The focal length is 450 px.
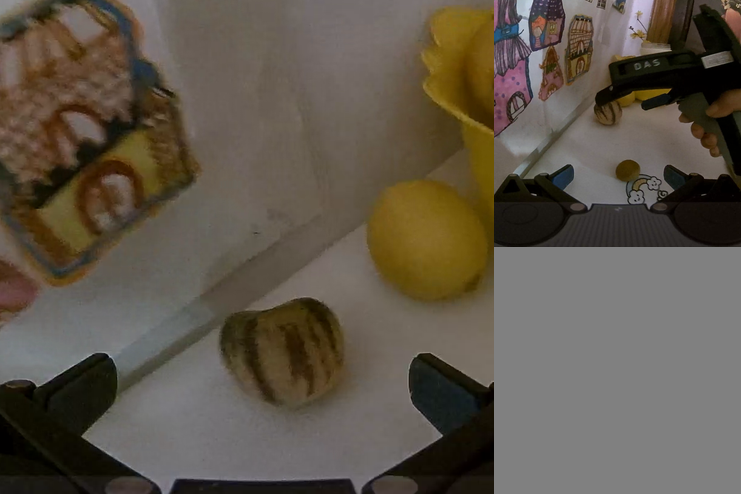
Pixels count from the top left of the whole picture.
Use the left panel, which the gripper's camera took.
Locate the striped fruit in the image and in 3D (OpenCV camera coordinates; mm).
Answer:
(282, 351), at (13, 41, 173)

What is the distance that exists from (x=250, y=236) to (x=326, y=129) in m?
0.064

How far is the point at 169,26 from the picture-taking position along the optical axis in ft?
0.507

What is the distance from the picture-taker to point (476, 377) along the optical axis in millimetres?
174

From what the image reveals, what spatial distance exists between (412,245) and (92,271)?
0.137m

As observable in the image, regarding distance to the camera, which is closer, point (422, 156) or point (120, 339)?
point (120, 339)

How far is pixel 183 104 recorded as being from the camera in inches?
6.76

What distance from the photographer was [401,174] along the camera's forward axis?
0.255m

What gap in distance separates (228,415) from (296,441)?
35 mm

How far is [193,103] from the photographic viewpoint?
0.174m

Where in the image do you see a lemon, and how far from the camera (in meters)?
[428, 239], 0.185 meters

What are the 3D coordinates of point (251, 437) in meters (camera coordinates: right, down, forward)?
(0.001, 0.085, 0.190)

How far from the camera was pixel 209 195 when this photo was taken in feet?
0.641

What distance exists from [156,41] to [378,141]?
0.132 m

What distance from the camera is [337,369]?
183 millimetres

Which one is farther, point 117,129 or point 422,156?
point 422,156

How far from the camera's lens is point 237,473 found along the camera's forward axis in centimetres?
17.9

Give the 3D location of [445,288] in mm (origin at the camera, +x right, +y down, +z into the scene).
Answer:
(89, 19, 190)
